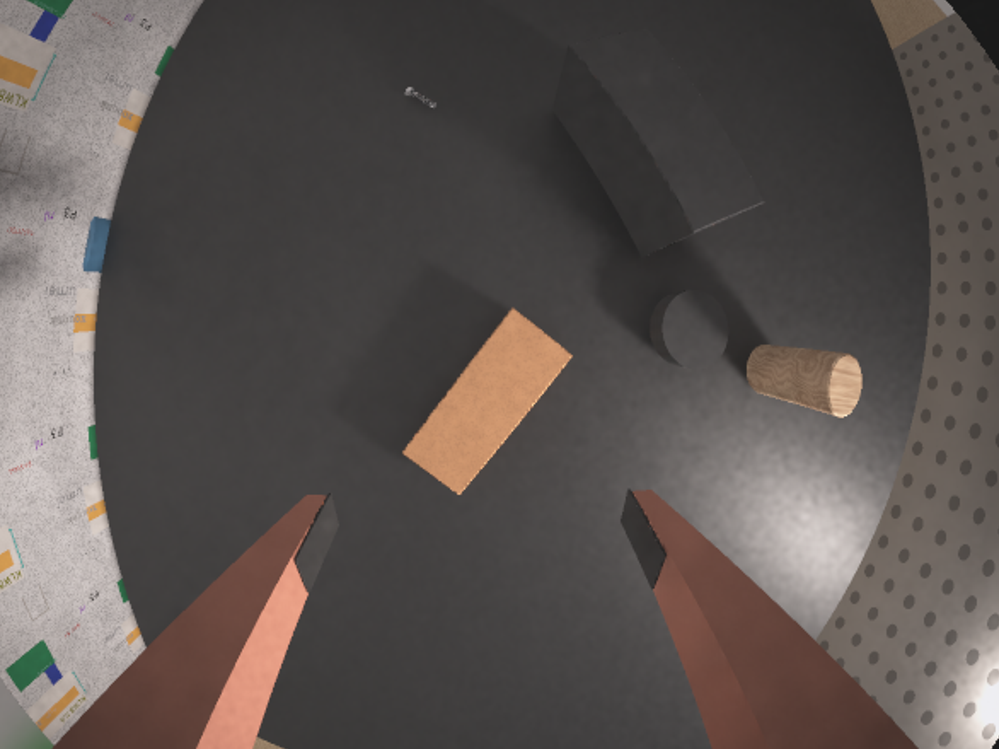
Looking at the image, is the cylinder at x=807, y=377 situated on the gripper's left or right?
right
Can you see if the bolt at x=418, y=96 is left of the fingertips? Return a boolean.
true
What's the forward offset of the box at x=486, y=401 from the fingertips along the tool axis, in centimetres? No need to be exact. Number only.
11
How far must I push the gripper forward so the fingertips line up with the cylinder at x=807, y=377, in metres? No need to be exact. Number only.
0.07
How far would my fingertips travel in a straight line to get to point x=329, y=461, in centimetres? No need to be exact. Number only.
18
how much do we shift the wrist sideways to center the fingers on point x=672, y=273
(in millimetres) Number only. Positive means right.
+124
